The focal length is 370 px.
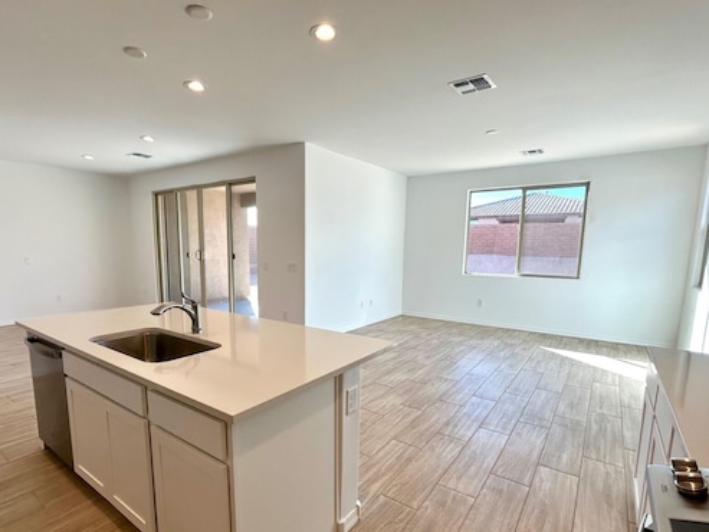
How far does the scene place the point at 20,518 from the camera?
1642mm

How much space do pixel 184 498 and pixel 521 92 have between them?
357 cm

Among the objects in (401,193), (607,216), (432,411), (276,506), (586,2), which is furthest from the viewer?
(401,193)

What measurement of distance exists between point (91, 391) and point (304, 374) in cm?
117

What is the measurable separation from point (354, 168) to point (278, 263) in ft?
6.13

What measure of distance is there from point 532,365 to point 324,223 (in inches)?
122

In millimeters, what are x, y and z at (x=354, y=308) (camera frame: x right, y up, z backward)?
(-22, -694, -5847)

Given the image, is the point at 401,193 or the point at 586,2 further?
the point at 401,193

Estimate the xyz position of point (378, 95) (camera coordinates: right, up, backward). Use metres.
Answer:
(0.18, 1.40, -3.28)

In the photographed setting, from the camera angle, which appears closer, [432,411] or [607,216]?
[432,411]

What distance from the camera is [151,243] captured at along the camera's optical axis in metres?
6.77

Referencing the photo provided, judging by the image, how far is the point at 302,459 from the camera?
1.41 metres

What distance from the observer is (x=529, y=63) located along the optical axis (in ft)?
9.10

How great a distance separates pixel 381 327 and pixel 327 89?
3954mm

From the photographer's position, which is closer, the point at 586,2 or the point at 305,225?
the point at 586,2

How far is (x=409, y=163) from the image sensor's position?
19.5 ft

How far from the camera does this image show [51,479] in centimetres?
194

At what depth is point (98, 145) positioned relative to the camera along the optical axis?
4756mm

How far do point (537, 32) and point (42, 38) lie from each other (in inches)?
116

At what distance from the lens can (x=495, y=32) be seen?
2.37 m

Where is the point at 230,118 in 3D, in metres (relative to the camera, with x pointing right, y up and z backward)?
(-1.25, 1.45, -3.77)

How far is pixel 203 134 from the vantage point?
4.30 metres

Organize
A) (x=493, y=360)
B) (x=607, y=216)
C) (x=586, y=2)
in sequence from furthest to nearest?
(x=607, y=216) → (x=493, y=360) → (x=586, y=2)
